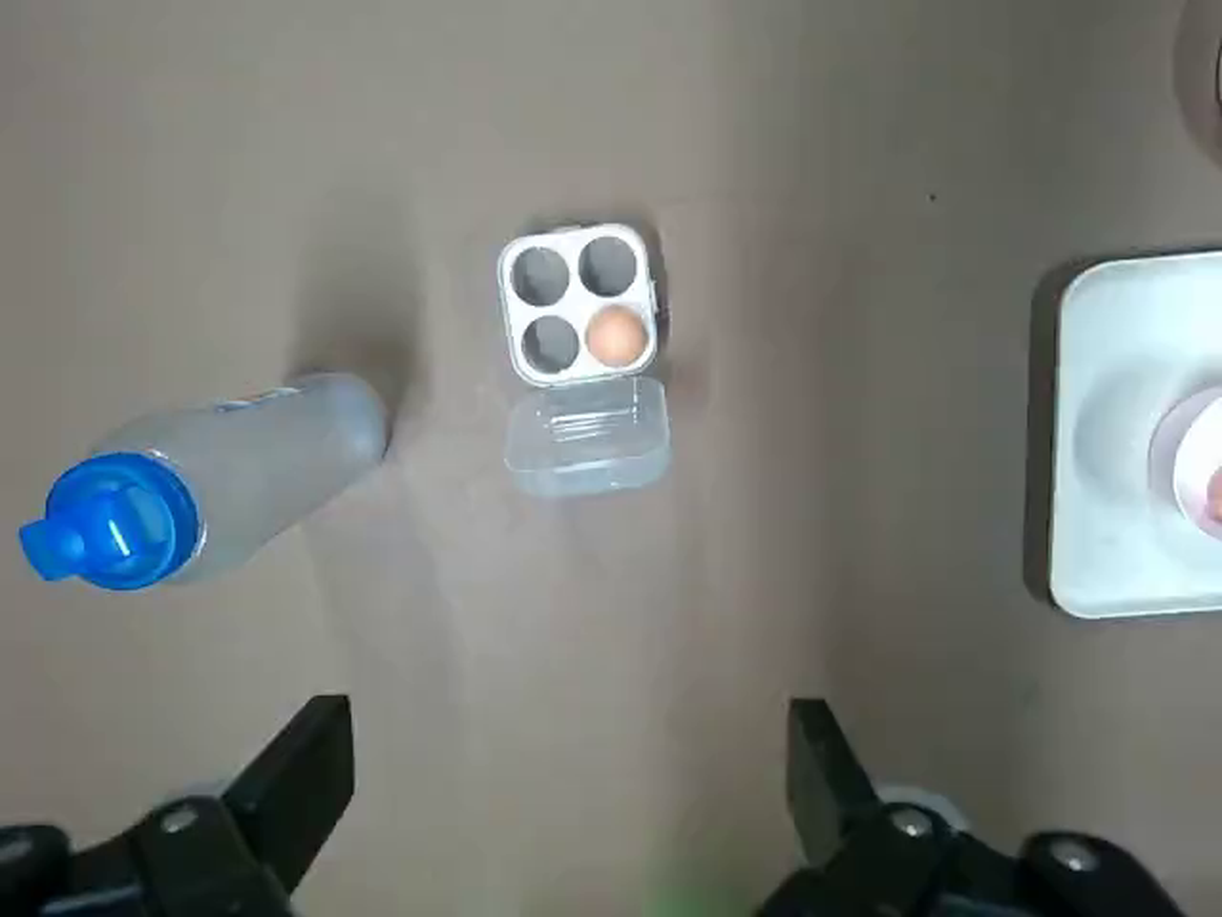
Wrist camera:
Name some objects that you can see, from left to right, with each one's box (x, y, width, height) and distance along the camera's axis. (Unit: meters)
1. clear plastic bottle: [19, 373, 369, 217], 0.340 m
2. egg carton: [496, 224, 163, 164], 0.524 m
3. white tray: [496, 224, 174, 273], 0.531 m
4. brown egg: [586, 306, 61, 63], 0.493 m
5. white tray: [1048, 252, 174, 367], 0.524 m

